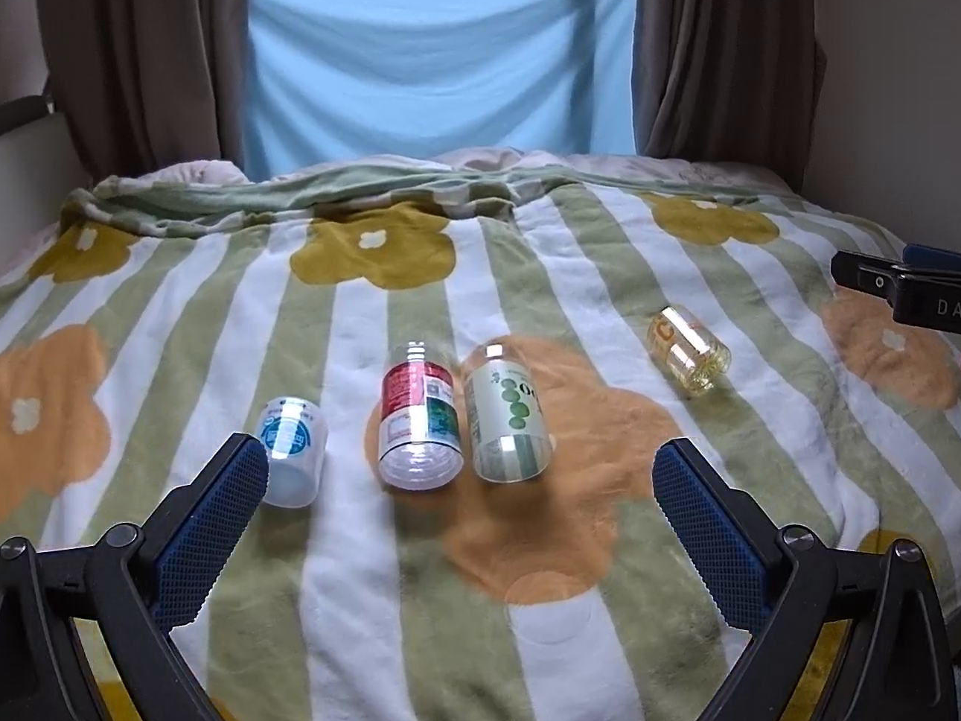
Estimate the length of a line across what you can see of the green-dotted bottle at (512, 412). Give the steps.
Real span ≈ 5.7 cm
Edge pixels: (468, 418), (541, 409)
Span in pixels = √((541 - 468)² + (418 - 409)²) = 74 px
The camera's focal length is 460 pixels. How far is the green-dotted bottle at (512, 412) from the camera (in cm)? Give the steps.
Distance from the camera = focal length · real span / span in pixels = 460 · 5.7 / 74 = 35.4 cm
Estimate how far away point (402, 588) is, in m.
0.267
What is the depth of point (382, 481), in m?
0.347
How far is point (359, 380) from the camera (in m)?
0.450
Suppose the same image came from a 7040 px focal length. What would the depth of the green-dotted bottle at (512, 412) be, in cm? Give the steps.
Distance from the camera = focal length · real span / span in pixels = 7040 · 5.7 / 74 = 542.3 cm
